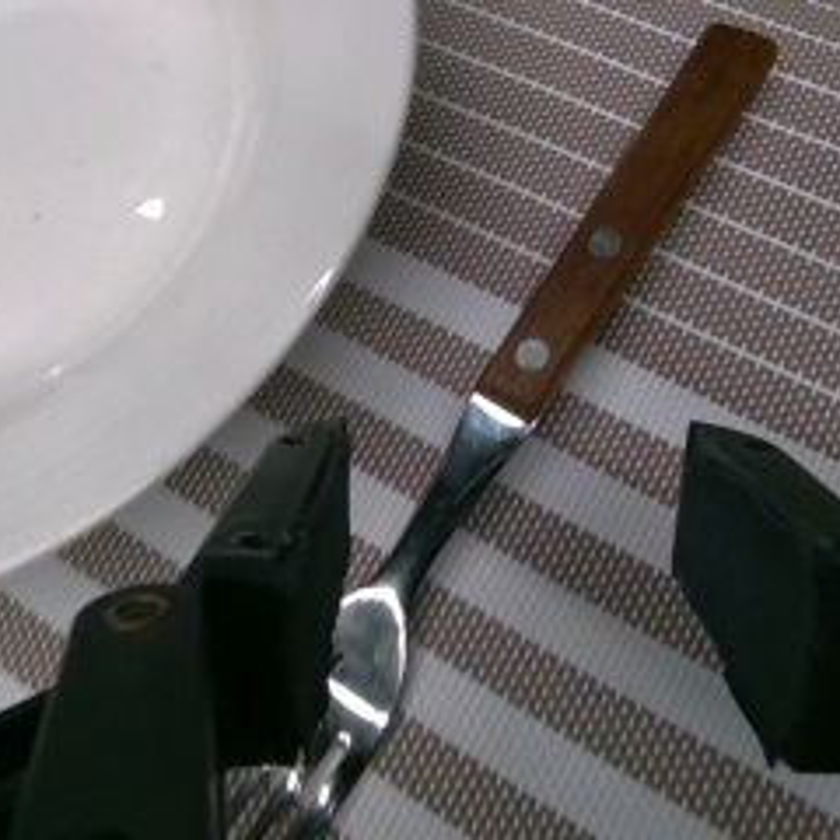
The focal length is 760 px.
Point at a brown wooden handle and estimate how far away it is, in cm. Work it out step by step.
Pixel: (726, 68)
Edges: (595, 197), (656, 238)
Size in the image = sqrt((656 - 595)**2 + (238 - 197)**2) = 73 px
Physical size ~ 1.5 cm
Depth = focal length * physical size / size in the image = 760 * 1.5 / 73 = 15.6 cm
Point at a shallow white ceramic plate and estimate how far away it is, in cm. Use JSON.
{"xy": [40, 190], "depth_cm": 17.4}
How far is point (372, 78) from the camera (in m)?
0.138
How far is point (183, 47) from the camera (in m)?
0.176
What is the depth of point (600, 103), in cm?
17.1
